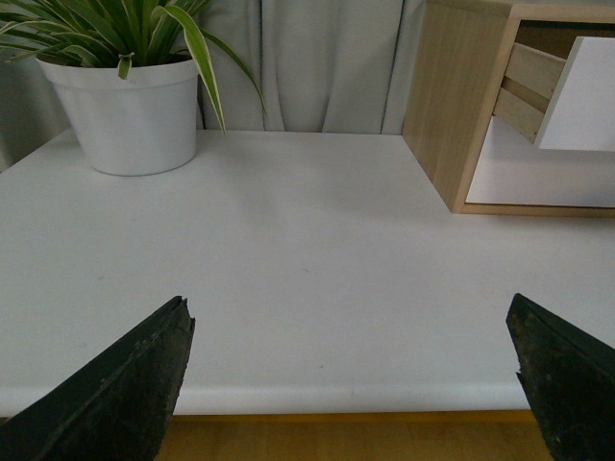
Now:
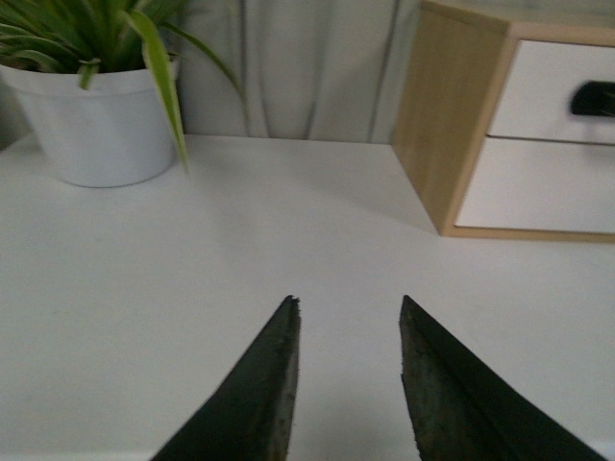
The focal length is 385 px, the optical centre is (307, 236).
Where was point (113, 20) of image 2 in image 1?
[145, 18]
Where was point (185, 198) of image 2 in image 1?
[210, 184]
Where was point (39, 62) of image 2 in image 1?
[81, 57]
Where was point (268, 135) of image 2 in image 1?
[284, 129]
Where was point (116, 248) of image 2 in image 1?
[150, 226]
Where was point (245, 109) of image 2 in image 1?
[262, 104]
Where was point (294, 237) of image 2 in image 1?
[313, 216]
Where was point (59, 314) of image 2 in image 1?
[103, 280]
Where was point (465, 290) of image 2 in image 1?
[476, 259]
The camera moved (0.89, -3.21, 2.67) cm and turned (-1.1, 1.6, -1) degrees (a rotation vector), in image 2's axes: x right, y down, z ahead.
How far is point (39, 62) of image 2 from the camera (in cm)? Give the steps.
Same point in image 1: (81, 57)
Lens distortion: small
With the camera's turn undone = (81, 57) rotated by (1.1, -1.6, 1) degrees = (67, 41)
Shift in x = 67 - 39 = 28 px
Pixels from centre = 67 - 307 = -240 px
Depth = (focal length * move right - pixels from centre * move ahead) / shift = (385 * 0.89 - (-240) * 2.67) / 28 = (342.65 - (-640.8)) / 28 = 983.45 / 28 = 35.1 cm
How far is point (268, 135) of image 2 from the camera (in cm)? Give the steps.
Same point in image 1: (284, 129)
Lens distortion: small
With the camera's turn undone = (284, 129) rotated by (1.1, -1.6, 1) degrees = (275, 120)
Shift in y = 120 - 135 = -15 px
Pixels from centre = 120 - 236 = -116 px
Depth = (focal length * move down - pixels from centre * move ahead) / shift = (385 * (-3.21) - (-116) * 2.67) / (-15) = (-1235.85 - (-309.72)) / (-15) = -926.13 / (-15) = 61.7 cm
